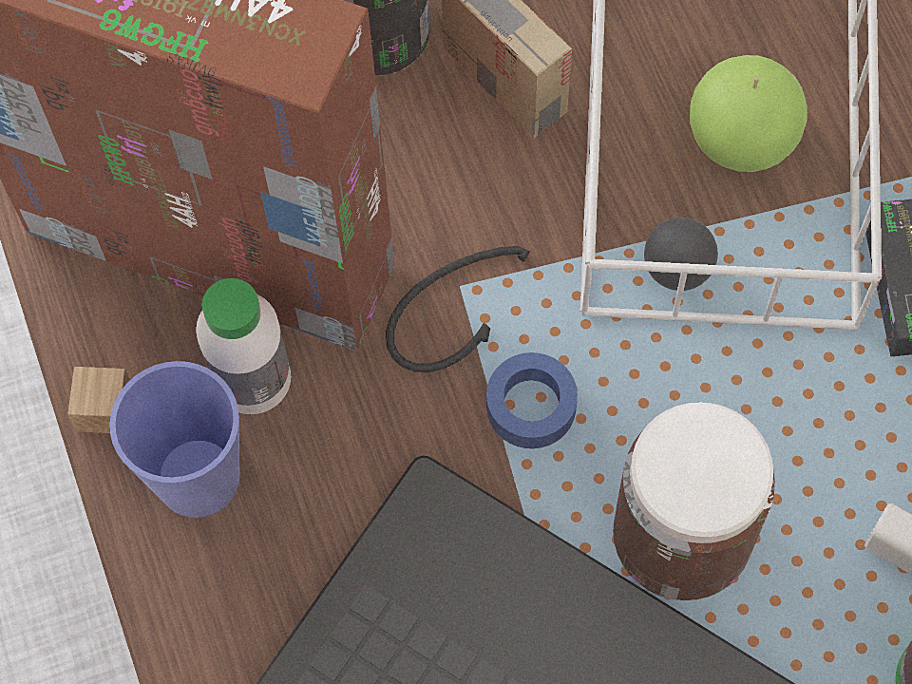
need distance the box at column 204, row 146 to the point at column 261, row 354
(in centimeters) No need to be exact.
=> 15
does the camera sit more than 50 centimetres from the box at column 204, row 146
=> Yep
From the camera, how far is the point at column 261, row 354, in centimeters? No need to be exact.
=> 110
